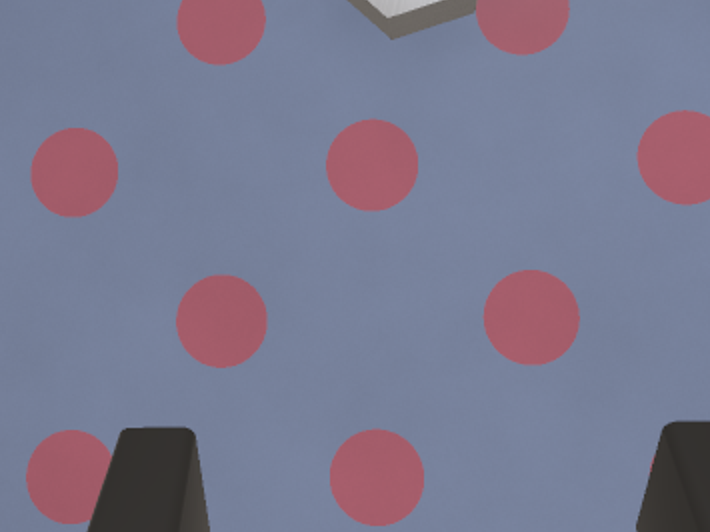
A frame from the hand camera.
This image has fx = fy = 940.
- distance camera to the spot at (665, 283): 23.1 centimetres.
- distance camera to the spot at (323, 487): 23.8 centimetres.
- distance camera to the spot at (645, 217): 23.2 centimetres.
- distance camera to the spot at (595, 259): 23.3 centimetres.
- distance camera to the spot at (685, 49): 23.1 centimetres.
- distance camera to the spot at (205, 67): 24.3 centimetres.
